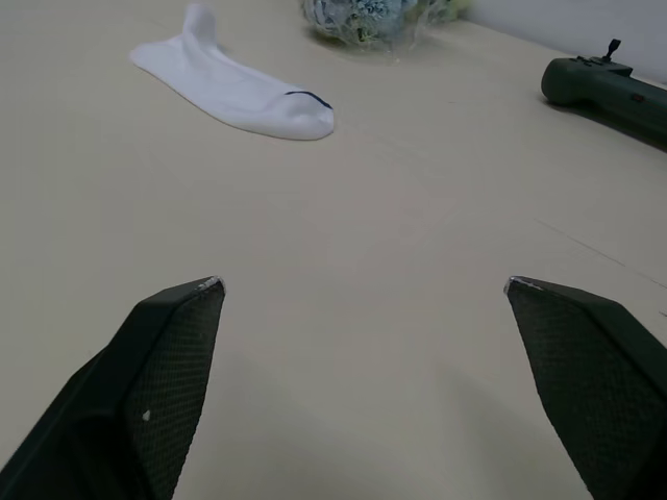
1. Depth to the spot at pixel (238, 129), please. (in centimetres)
27.4
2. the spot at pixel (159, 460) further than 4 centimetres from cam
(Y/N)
Y
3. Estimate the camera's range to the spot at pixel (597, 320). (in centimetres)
7.0
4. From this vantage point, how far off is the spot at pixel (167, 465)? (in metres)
0.069
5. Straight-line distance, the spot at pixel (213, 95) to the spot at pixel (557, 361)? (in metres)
0.293
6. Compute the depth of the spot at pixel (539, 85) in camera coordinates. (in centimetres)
43.4
